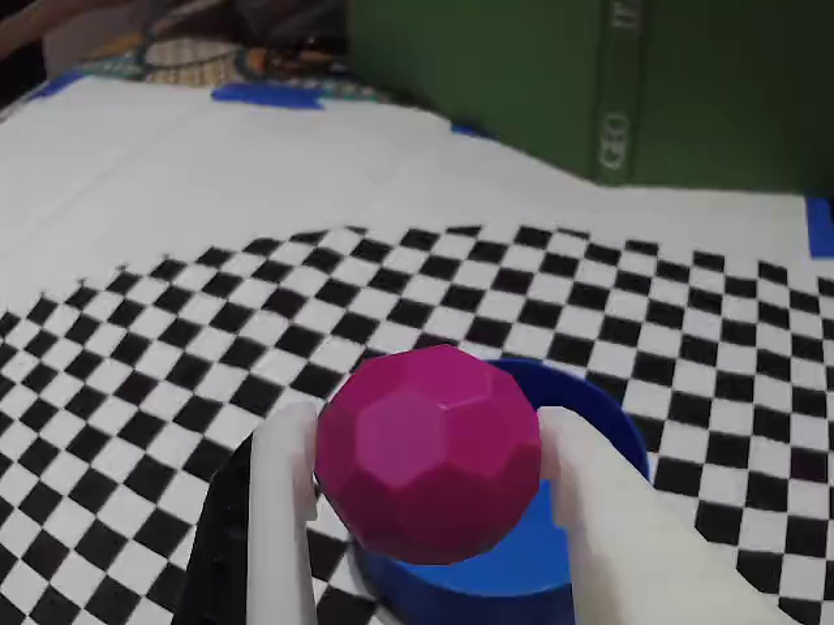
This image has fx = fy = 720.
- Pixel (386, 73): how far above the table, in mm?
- 17 millimeters.
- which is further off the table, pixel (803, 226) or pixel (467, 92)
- Pixel (467, 92).
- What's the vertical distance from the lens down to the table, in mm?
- 224 millimeters.
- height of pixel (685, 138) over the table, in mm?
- 37 millimeters.
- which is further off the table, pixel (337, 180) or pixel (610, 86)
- Pixel (610, 86).
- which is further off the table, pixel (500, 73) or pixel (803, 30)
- Pixel (803, 30).
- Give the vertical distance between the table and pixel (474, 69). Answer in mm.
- 47 millimeters.
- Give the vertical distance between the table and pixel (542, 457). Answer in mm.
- 130 millimeters.
